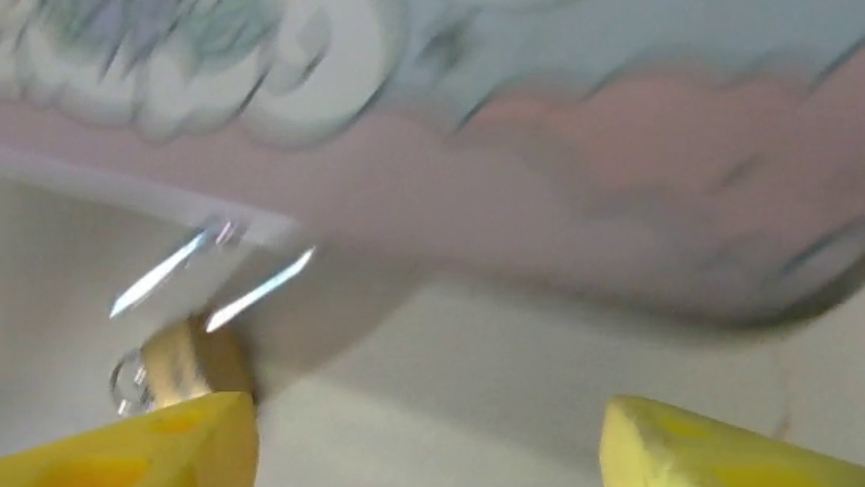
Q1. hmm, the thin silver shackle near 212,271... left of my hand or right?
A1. Hmm, left.

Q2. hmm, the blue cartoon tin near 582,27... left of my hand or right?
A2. Hmm, right.

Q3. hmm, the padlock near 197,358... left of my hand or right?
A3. Hmm, left.

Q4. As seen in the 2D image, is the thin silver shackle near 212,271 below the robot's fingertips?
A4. No.

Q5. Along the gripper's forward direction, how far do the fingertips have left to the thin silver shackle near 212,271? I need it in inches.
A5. Still 2.8 in.

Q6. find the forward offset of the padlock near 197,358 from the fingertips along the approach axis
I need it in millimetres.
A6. I'd say 50 mm.

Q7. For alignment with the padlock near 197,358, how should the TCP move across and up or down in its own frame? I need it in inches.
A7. Go 2.2 in to the left and 1.2 in down.

